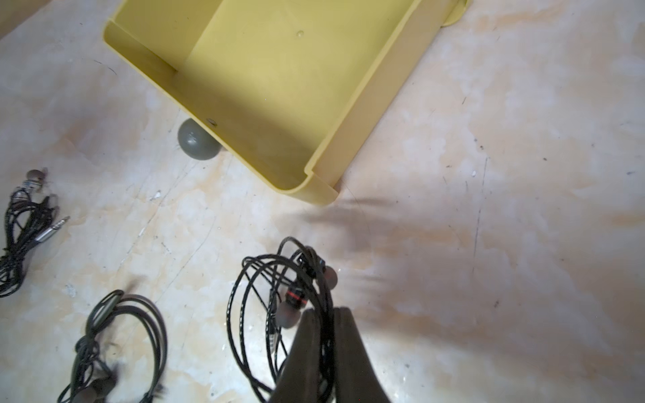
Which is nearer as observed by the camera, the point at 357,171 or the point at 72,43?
the point at 357,171

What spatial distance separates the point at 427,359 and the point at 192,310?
0.560 feet

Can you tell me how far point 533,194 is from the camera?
0.14 metres

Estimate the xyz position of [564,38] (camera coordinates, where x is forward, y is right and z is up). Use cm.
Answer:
(14.4, 15.3, 9.5)

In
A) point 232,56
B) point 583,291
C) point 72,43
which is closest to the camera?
point 583,291

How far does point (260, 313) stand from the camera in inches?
6.45

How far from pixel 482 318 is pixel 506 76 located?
0.14m

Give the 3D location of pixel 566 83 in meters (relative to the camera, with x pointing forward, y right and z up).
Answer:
(0.140, 0.150, 0.066)

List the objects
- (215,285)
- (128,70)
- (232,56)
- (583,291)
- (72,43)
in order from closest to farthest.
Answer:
(583,291) → (215,285) → (232,56) → (128,70) → (72,43)

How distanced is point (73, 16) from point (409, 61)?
415mm

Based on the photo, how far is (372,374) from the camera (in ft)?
0.21

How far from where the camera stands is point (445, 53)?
16.0cm

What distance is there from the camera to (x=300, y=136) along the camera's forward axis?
175mm

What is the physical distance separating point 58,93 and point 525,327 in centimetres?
48.2

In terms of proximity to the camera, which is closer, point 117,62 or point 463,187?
point 463,187

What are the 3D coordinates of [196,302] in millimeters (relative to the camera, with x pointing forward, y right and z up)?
(177, -101, -76)

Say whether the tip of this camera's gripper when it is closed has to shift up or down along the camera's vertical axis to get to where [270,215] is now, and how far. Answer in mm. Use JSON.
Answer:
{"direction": "up", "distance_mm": 38}

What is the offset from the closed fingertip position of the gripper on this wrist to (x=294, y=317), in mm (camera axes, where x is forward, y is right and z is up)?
(14, -15, -3)

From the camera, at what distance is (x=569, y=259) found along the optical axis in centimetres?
12.6

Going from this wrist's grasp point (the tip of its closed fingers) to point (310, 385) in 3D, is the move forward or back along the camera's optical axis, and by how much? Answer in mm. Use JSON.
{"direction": "back", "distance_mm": 33}

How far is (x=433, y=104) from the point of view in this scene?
0.16m

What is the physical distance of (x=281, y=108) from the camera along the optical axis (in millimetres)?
182

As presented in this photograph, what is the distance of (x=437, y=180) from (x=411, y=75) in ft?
0.24

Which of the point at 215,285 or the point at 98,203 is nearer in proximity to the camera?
the point at 215,285

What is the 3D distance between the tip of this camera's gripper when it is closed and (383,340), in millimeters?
68

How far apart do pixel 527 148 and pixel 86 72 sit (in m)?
0.43

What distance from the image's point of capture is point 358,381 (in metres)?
0.06
